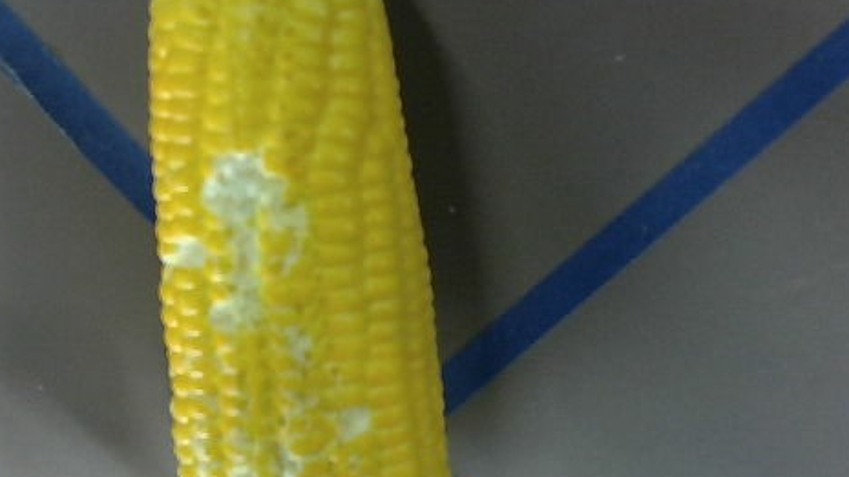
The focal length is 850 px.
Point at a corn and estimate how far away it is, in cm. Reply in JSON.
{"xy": [294, 287], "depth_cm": 13.7}
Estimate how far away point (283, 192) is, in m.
0.135
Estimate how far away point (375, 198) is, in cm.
13.9
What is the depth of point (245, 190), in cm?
13.5
